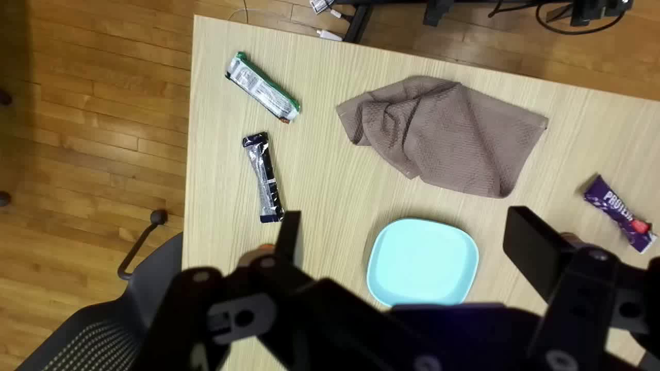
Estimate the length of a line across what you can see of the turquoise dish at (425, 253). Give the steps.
True span ~ 19.1 cm
Opposite edges: (369, 262), (477, 262)
Span in pixels = 477 - 369 = 108 px
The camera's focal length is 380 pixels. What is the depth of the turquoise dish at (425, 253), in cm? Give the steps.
Depth = focal length * true span / span in pixels = 380 * 19.1 / 108 = 67.2 cm
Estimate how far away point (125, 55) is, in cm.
136.6
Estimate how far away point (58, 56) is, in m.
1.392
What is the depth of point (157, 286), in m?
1.069
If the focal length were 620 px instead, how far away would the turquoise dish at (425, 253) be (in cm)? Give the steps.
Depth = focal length * true span / span in pixels = 620 * 19.1 / 108 = 109.6 cm
